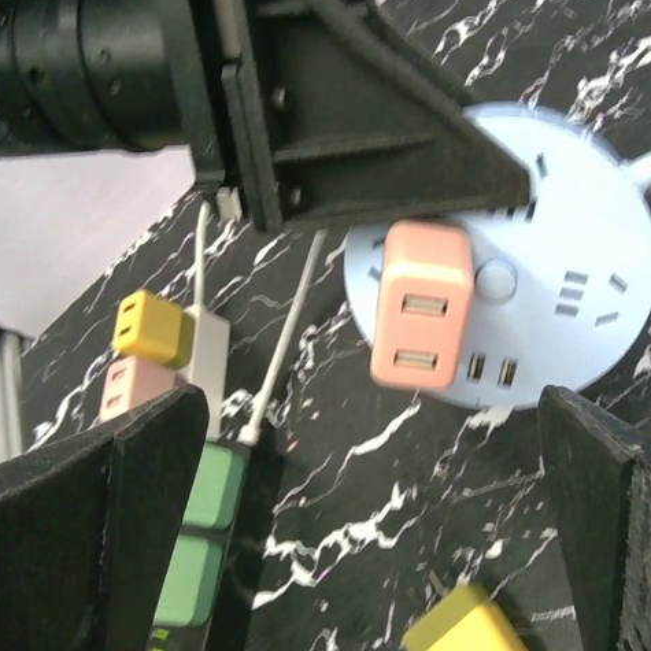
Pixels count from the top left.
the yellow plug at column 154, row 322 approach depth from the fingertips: 0.173 meters
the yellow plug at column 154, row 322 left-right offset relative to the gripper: Left by 0.152 meters
